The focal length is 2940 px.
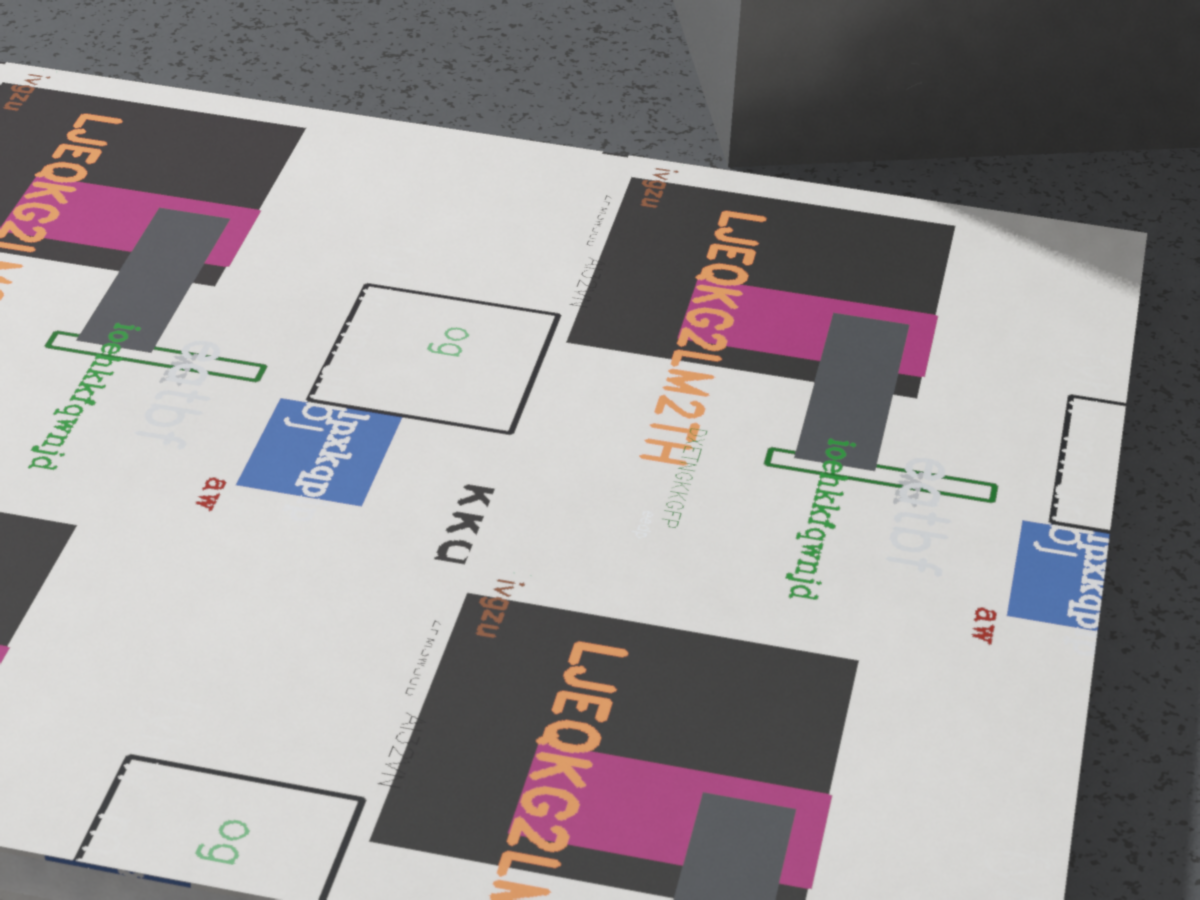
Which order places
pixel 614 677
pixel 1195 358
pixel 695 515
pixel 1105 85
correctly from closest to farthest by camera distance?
pixel 614 677, pixel 695 515, pixel 1195 358, pixel 1105 85

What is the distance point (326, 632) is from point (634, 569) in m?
0.042

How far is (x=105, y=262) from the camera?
17.31 inches

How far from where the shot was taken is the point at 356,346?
1.395 ft

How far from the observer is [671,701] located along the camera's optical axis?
368 mm

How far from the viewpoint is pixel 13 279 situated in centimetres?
43.5

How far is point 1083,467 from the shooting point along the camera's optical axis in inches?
16.12

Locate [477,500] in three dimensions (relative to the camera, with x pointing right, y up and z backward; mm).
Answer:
(-17, -7, -398)

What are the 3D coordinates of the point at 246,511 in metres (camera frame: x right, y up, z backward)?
(-0.047, -0.008, -0.394)

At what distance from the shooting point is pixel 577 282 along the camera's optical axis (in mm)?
440

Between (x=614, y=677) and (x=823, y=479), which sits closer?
(x=614, y=677)

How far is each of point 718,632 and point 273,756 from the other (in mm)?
61

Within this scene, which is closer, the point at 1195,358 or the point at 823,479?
the point at 823,479

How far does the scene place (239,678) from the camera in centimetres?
36.8

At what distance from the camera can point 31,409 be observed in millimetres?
410

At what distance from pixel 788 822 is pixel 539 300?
11.2 centimetres

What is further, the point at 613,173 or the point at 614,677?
the point at 613,173

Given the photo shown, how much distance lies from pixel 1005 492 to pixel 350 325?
99mm

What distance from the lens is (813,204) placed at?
460mm

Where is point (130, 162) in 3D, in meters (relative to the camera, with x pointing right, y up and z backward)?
(-0.074, 0.045, -0.462)

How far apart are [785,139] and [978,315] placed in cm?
6.3

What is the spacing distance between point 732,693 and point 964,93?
15.3 cm

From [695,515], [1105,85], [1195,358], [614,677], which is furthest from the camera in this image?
[1105,85]
